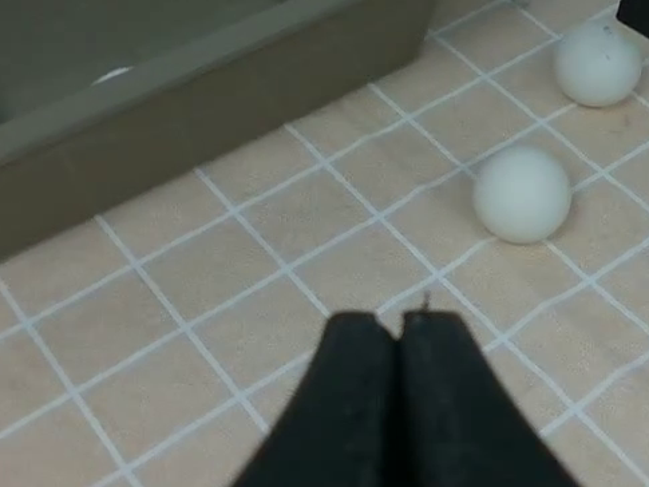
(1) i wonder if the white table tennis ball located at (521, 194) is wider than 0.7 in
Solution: yes
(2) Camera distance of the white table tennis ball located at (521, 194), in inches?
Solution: 19.4
